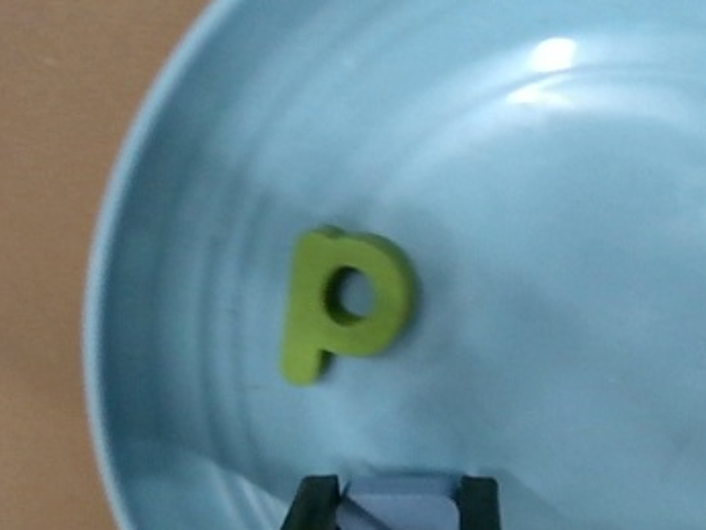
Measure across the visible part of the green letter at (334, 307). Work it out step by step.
True span ≈ 2.4 cm
Edges: (290, 303), (408, 316)
Span in the image = sqrt((408 - 290)^2 + (316 - 303)^2) = 119 px
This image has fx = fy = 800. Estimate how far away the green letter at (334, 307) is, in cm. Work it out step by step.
Depth = focal length * true span / span in the image = 800 * 2.4 / 119 = 16.1 cm
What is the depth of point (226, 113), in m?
0.145
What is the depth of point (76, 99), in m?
0.165
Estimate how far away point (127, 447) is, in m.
0.154
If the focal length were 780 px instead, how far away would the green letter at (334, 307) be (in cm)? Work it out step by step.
Depth = focal length * true span / span in the image = 780 * 2.4 / 119 = 15.7 cm
